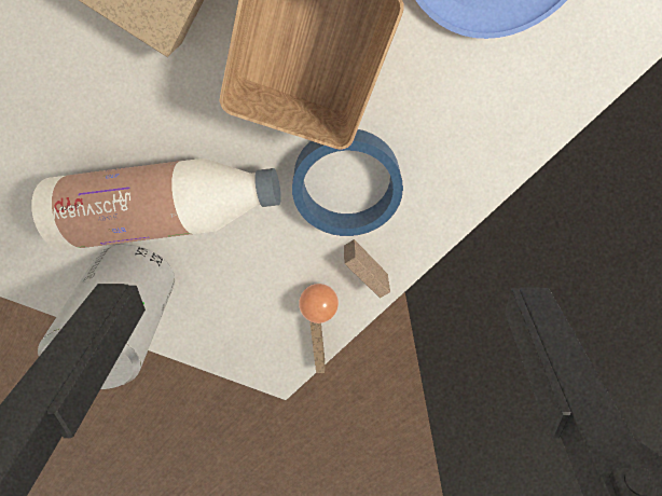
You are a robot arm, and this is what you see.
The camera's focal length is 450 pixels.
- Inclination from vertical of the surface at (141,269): 0°
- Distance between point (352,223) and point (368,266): 49 mm
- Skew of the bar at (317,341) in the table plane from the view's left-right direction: 87°
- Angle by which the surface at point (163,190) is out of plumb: 45°
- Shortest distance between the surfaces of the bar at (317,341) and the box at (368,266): 74 mm
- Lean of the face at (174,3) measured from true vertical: 90°
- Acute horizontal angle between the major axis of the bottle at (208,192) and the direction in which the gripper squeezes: 7°
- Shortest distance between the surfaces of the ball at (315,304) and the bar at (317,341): 8 mm
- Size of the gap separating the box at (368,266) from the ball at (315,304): 37 mm
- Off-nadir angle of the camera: 38°
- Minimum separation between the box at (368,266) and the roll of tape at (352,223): 21 mm
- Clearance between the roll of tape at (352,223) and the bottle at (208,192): 10 mm
